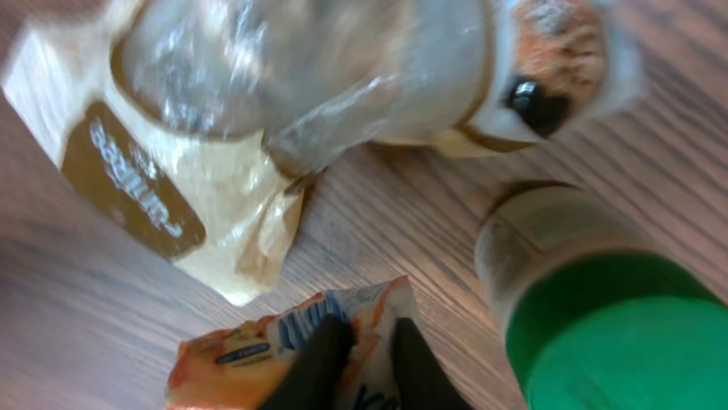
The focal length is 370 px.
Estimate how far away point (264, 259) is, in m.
0.171
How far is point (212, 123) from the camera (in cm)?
13.6
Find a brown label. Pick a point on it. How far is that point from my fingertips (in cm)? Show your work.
Where the fingertips would meet: pixel (362, 337), depth ≈ 9.5 cm
Brown label: pixel (112, 171), depth ≈ 15.3 cm
Ahead = object depth − fingertip depth = 15.3 − 9.5 = 5.8 cm
Right of the fingertips ≈ -10.5 cm
Down from the fingertips ≈ -4.8 cm
Total distance = √(ahead² + right² + down²) = √(5.8² + (-10.5)² + (-4.8)²) = 12.9 cm
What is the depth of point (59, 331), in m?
0.234
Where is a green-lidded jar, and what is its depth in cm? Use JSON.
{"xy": [612, 322], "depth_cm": 10.1}
